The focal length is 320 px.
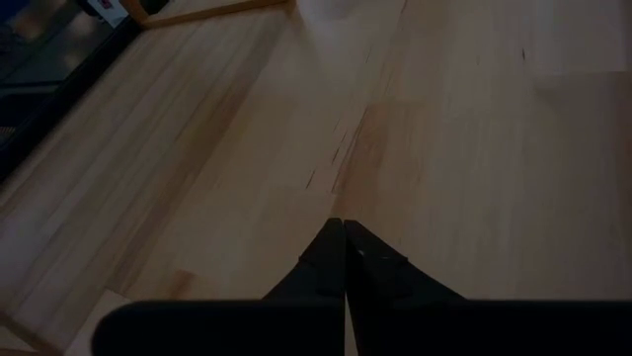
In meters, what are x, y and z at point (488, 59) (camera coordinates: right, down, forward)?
(0.108, -0.077, 0.201)

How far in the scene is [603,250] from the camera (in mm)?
125

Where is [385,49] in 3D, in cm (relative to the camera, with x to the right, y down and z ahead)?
(5.1, -9.9, 24.2)

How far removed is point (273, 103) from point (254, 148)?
0.04 metres

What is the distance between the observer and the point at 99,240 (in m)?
0.23

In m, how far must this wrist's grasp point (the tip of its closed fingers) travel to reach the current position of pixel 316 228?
0.07

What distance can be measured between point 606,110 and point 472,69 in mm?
73

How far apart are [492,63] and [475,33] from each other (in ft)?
0.11

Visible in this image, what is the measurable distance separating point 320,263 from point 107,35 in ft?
1.68

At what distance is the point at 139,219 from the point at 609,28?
323 millimetres

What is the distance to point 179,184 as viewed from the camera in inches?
9.39

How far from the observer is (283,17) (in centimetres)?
32.9

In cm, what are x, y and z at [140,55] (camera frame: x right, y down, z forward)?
(-22.6, -15.9, 40.4)

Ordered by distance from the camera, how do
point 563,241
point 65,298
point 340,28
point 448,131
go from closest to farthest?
point 563,241
point 448,131
point 65,298
point 340,28

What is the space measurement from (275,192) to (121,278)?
11.5 centimetres

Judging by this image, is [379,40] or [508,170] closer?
[508,170]

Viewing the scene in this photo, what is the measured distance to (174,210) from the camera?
0.735 ft

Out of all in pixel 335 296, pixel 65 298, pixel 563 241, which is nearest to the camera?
pixel 335 296

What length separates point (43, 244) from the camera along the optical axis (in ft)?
0.84

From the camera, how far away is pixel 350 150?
19.9 cm

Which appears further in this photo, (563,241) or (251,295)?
(251,295)

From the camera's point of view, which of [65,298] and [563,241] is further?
[65,298]

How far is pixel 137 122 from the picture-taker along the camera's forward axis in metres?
0.31

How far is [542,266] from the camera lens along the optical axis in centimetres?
13.0

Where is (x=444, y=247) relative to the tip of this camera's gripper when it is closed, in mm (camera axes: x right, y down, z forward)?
(48, 12, 38)

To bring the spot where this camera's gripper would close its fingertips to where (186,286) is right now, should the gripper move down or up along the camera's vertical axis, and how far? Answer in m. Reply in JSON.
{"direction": "down", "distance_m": 0.042}

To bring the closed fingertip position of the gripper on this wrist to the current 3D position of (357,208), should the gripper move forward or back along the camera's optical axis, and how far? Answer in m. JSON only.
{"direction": "forward", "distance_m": 0.065}
